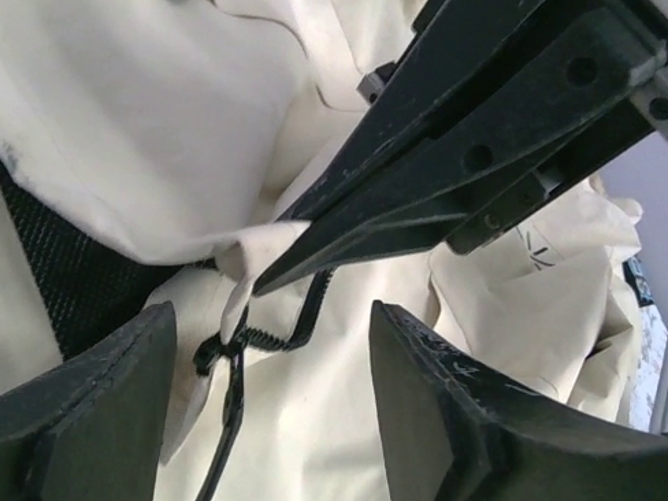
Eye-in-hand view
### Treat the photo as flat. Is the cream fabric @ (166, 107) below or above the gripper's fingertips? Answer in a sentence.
The cream fabric @ (166, 107) appears above the gripper's fingertips in the photo.

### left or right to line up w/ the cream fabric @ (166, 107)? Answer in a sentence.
The cream fabric @ (166, 107) is positioned to the gripper's left.

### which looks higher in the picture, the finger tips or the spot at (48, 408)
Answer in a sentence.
The finger tips are higher in the picture.

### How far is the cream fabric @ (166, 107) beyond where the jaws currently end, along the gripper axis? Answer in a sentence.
In the pointing direction, the distance still to close between the jaws and the cream fabric @ (166, 107) is 12.3 centimeters.

